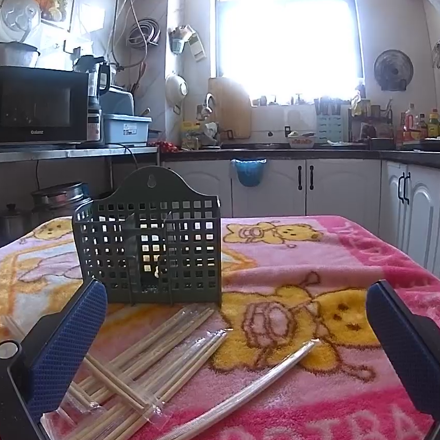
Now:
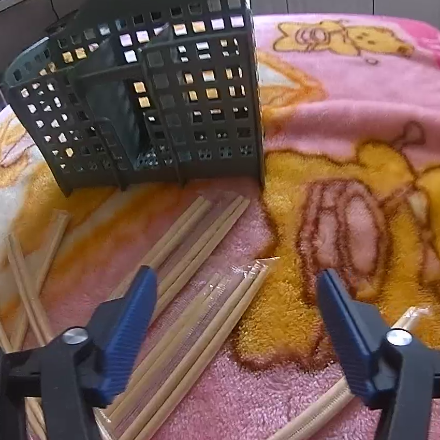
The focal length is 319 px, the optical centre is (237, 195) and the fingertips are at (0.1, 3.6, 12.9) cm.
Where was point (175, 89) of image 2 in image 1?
[177, 245]
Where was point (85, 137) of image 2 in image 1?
[116, 266]
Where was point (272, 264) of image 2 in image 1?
[229, 332]
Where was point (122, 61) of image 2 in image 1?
[139, 228]
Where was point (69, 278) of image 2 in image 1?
[100, 339]
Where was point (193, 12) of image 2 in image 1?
[184, 206]
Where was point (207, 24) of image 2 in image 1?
[191, 216]
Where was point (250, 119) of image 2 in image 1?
[215, 266]
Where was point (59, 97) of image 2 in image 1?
[108, 237]
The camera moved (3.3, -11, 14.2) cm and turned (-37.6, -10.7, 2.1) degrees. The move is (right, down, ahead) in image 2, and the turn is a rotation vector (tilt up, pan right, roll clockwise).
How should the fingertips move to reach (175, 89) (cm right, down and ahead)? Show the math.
In image 1: (177, 245)
Lens distortion: too large to triangulate
Depth by eye ≈ 17.8 cm
Right of the camera ≈ -3.6 cm
Down from the camera ≈ -6.2 cm
Offset = (right, down, depth) − fingertips = (-3.6, -6.2, 17.8) − (0.1, 3.6, 12.9) = (-3.7, -9.8, 4.9) cm
Between the fingers? no
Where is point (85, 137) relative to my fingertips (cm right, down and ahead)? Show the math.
In image 1: (116, 266)
Lens distortion: significant, but it mostly cancels in the depth
Corrected for the turn = (116, 266) rotated by (37.6, 10.7, -2.1) degrees = (175, 51)
Parallax in x = 175 − 85 = 90 px
Pixels from centre = 175 − 237 = -62 px
Depth = (focal length × move right − pixels from centre × move ahead) / parallax = (319 × 3.3 − (-62) × 14.2) / 90 = (1052.7 − (-880.4)) / 90 = 1933.1 / 90 = 21.5 cm
Right of the camera ≈ -11.3 cm
Down from the camera ≈ -4.3 cm
Offset = (right, down, depth) − fingertips = (-11.3, -4.3, 21.5) − (0.1, 3.6, 12.9) = (-11.4, -7.9, 8.6) cm
Between the fingers? no
